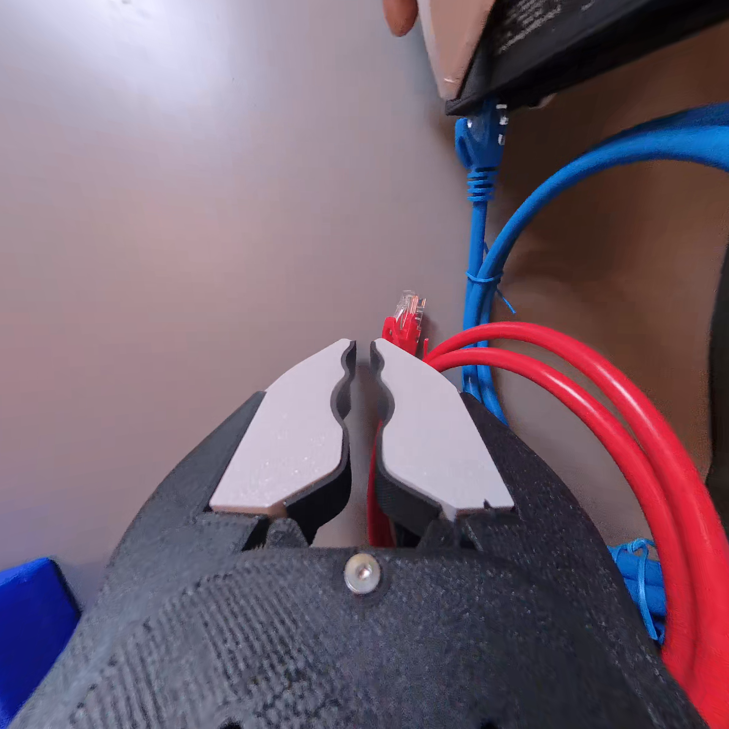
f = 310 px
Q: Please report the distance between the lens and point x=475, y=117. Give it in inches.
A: ~4.3 inches.
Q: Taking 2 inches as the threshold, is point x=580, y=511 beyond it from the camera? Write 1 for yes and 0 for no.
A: 1
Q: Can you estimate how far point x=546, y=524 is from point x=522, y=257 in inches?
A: ~5.0 inches.
